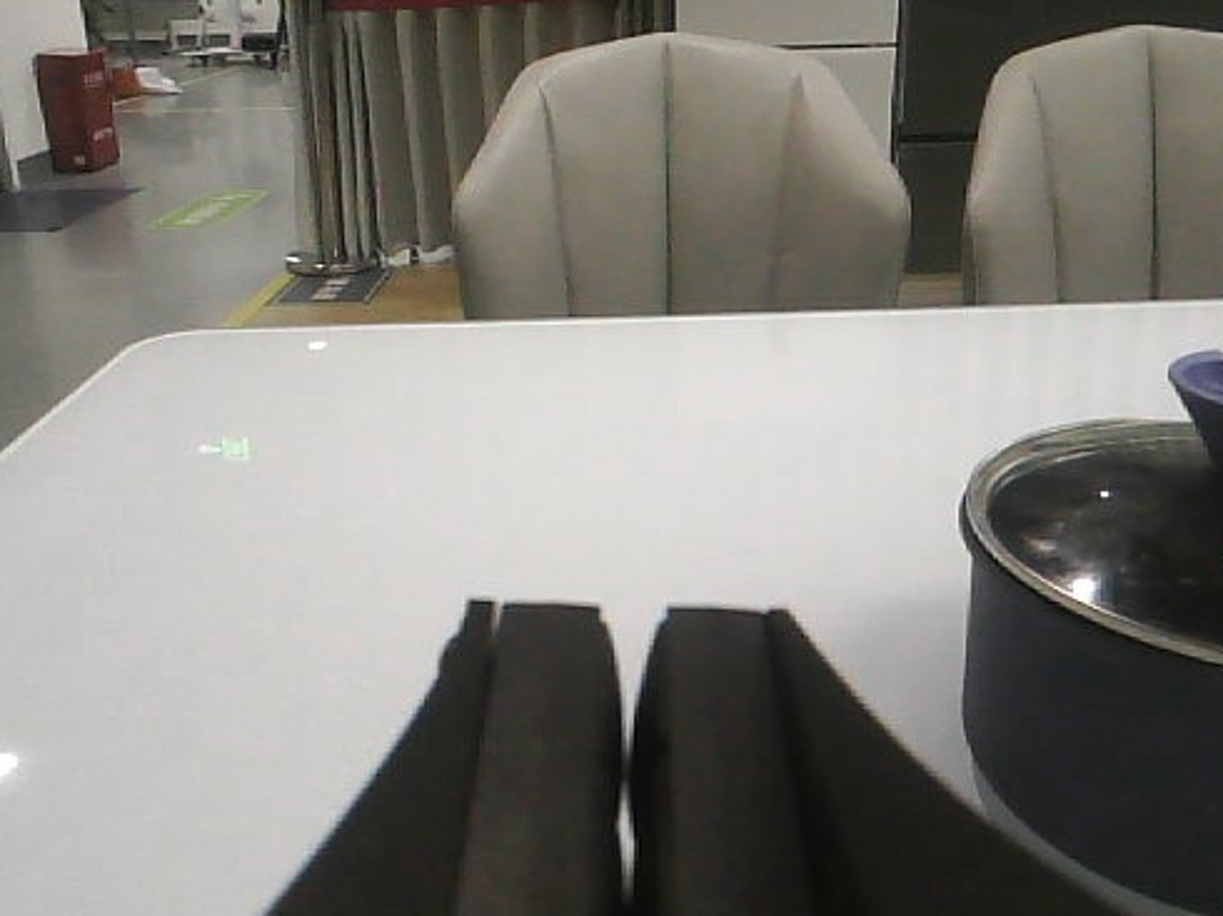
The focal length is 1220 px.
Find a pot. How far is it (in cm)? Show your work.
Position in the image: (1204, 667)
Edges: (1200, 353), (1200, 912)
Size in the image = 912 − 353 = 559 px
Actual size ≈ 16.0 cm
Distance = focal length × actual size / size in the image = 1220 × 16.0 / 559 = 34.9 cm
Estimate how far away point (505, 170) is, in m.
1.274
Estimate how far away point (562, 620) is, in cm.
11.2
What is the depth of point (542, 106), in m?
1.321
